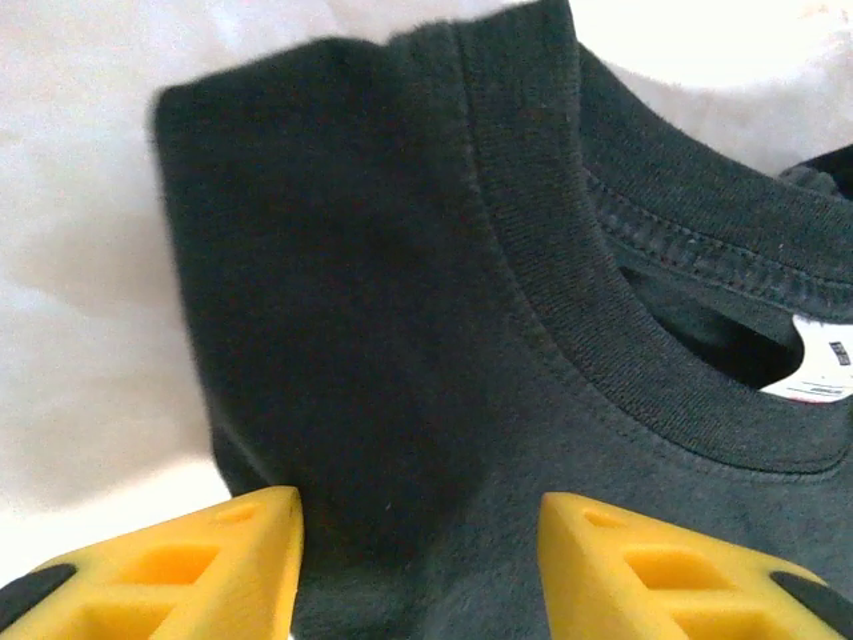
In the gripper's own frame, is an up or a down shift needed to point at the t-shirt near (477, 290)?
up
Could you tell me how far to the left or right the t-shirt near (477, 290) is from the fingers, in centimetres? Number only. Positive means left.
-1.1
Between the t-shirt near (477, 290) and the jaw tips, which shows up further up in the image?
the t-shirt near (477, 290)
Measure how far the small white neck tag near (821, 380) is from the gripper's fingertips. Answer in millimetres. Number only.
110
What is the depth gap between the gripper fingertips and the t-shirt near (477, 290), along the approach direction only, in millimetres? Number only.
31
